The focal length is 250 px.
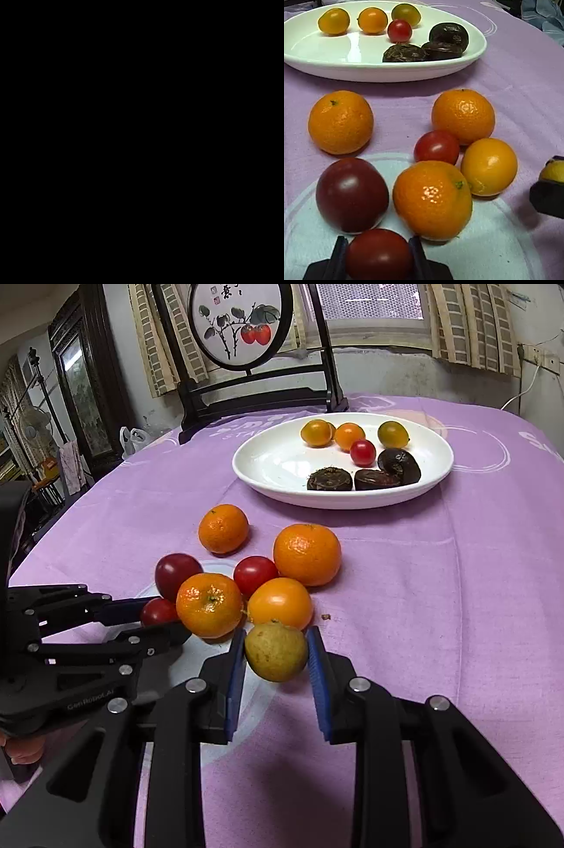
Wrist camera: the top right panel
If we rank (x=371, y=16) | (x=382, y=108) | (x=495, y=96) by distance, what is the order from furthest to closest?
(x=371, y=16), (x=495, y=96), (x=382, y=108)

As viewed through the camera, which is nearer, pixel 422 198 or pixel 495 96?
pixel 422 198

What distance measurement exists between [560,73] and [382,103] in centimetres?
27.9

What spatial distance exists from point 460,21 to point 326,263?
0.341 meters

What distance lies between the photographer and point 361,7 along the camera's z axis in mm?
343

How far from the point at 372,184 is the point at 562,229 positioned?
134 millimetres

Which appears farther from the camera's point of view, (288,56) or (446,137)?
(288,56)

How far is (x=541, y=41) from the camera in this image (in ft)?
1.344

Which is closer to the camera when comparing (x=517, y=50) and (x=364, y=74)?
(x=364, y=74)

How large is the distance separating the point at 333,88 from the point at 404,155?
10.0 cm

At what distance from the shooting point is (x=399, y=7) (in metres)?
0.316

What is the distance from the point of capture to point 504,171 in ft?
0.447

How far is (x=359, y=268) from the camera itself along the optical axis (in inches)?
3.49

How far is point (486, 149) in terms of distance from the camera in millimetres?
140

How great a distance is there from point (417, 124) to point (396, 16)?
0.211 metres

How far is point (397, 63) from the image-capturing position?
0.600ft

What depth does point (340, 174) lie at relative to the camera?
108 mm

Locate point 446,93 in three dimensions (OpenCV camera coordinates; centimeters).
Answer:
(1.6, -3.2, 17.0)

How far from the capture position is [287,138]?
15.8 centimetres

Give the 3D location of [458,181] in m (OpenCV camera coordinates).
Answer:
(0.017, 0.020, 0.118)

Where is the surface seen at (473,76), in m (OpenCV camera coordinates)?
(0.056, -0.070, 0.262)

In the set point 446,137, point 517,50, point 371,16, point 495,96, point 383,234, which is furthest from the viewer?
point 517,50
